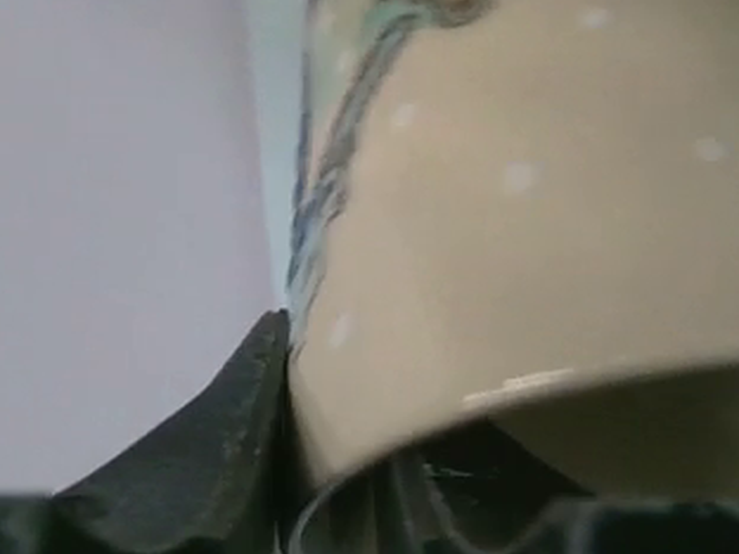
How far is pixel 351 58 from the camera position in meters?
0.127

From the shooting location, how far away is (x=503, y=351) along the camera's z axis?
91 millimetres

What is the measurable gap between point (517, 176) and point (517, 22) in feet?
0.076

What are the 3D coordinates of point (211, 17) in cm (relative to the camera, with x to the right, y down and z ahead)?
(-8.8, -14.5, 50.8)

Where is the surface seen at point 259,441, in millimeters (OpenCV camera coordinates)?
(-11, 17, 94)

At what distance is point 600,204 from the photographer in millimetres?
95

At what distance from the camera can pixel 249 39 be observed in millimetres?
507

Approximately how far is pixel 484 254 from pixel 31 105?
43.8 centimetres

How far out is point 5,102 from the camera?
47.6 centimetres

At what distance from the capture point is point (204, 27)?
50.7 centimetres

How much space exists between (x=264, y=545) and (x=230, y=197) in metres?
0.455

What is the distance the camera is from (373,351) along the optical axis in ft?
0.331

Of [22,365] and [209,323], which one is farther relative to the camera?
[209,323]

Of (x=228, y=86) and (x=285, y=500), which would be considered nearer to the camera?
(x=285, y=500)

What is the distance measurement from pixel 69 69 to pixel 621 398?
0.408 m

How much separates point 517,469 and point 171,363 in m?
0.472

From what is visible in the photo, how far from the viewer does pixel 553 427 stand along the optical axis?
0.497 feet

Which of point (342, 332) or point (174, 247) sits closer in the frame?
point (342, 332)

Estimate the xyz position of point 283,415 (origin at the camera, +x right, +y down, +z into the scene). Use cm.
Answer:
(-1.0, 1.6, 11.0)

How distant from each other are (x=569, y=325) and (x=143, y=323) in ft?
1.524

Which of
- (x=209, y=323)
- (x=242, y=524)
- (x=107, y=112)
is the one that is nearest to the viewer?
(x=242, y=524)

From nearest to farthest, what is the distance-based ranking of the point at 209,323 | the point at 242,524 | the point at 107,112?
1. the point at 242,524
2. the point at 107,112
3. the point at 209,323

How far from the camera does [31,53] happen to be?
0.475m
